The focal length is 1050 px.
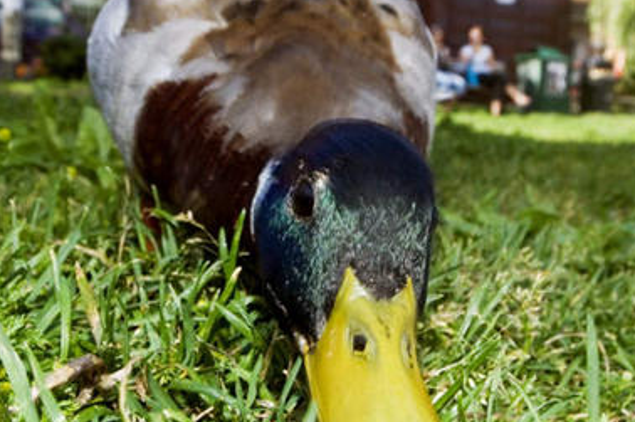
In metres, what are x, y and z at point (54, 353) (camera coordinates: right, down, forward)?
(-0.36, 0.20, 1.43)

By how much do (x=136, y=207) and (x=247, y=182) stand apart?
691 millimetres

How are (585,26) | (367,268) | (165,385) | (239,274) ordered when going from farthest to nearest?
(585,26) > (239,274) > (165,385) > (367,268)

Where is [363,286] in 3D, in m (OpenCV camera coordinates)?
(0.05, 0.08, 1.16)

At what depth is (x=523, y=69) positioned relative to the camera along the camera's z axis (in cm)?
1517

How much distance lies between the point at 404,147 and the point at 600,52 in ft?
78.3

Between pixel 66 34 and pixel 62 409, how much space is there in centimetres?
1590

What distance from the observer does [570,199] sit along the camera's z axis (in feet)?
10.9

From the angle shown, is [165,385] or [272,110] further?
[272,110]

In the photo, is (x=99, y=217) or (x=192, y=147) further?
(x=99, y=217)

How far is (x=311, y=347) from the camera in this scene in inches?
47.7

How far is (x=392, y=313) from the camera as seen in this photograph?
114 cm

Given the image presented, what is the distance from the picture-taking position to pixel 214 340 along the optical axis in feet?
5.13

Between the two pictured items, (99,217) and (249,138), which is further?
(99,217)

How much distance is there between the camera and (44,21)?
1701 cm

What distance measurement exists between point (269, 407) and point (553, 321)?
657 mm

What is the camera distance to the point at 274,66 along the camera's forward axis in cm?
174

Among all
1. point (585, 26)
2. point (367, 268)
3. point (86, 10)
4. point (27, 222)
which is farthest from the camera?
point (585, 26)

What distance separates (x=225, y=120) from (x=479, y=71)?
13.2 meters

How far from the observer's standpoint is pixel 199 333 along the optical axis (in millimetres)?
1529

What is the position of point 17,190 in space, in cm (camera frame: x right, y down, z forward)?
(-71, -5, 248)

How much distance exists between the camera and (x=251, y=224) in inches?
59.8

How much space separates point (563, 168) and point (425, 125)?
2814mm
